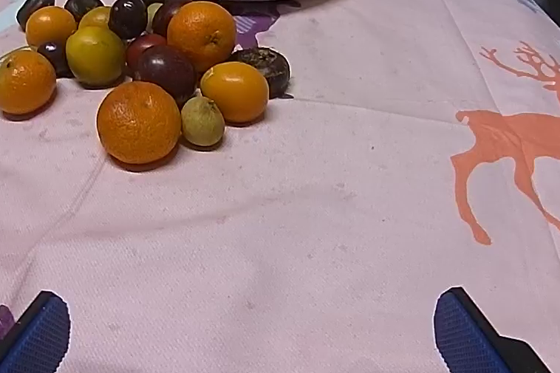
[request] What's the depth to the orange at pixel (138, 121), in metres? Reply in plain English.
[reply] The estimated depth of the orange at pixel (138, 121) from the camera is 0.216m.
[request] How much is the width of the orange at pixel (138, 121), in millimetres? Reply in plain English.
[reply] The width across the orange at pixel (138, 121) works out to 42mm.
